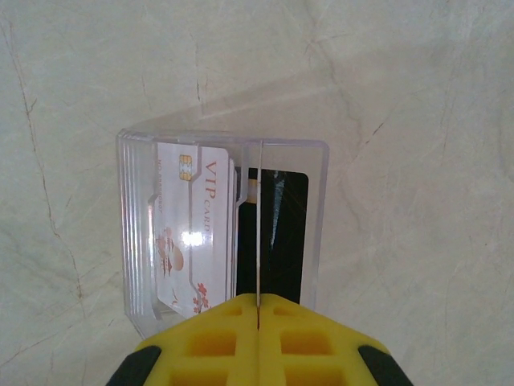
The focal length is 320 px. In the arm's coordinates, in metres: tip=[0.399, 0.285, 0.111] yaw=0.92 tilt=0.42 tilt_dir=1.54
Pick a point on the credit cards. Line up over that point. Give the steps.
Credit cards: at (201, 225)
Going straight down, the gripper lands at: (232, 273)
Gap right in the image: about -0.009 m
Gap up in the image: about 0.015 m
Image right, in the arm's axes = (cos(yaw), sin(yaw)) = (cos(0.92), sin(0.92)) = (0.606, 0.796)
Image up, in the arm's axes = (-sin(yaw), cos(yaw)) = (-0.796, 0.606)
Move = gap right * image right + gap up * image up = -0.009 * (0.606, 0.796) + 0.015 * (-0.796, 0.606) = (-0.017, 0.002) m
Goal = tip + move = (0.399, 0.285) + (-0.017, 0.002) = (0.382, 0.287) m
Distance to move = sqrt((-0.017)^2 + 0.002^2) = 0.017 m
Lined up before moving (within 0.02 m)? 0.017 < 0.02, so yes
